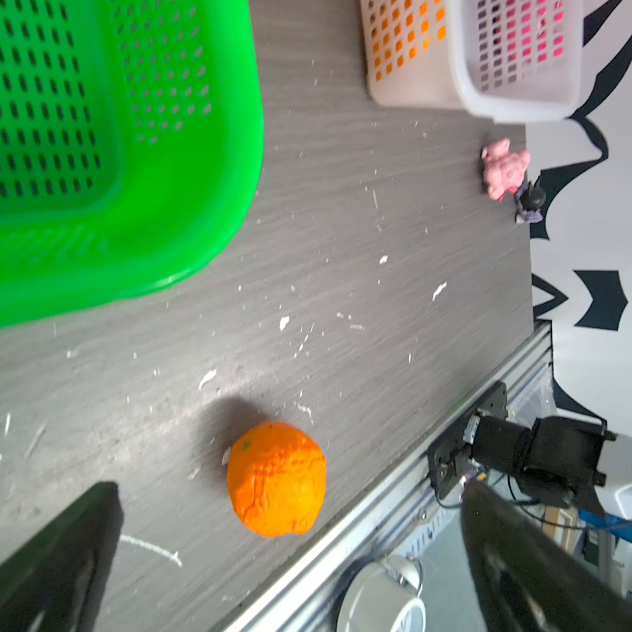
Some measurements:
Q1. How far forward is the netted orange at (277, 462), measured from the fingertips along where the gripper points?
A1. 9.8 cm in the pointing direction.

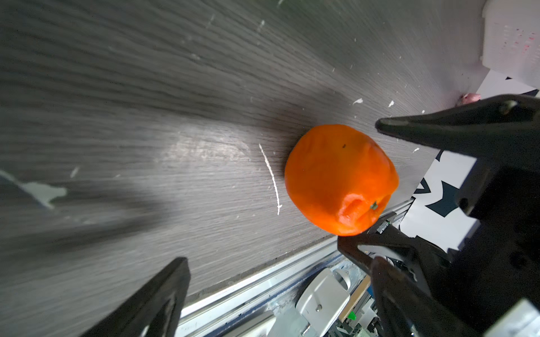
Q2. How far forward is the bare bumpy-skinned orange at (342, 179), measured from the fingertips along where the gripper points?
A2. 3.0 cm in the pointing direction.

